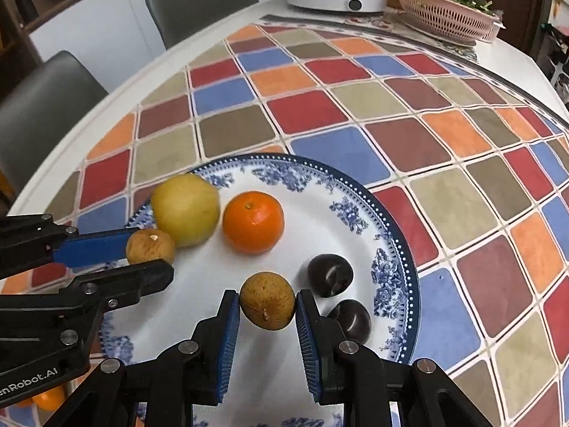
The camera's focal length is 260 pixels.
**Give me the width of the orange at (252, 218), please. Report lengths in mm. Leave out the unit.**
38

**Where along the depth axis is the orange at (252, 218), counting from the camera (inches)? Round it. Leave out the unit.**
6

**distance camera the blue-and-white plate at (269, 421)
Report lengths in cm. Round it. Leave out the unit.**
12

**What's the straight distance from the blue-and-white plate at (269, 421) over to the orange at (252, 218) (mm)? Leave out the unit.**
121

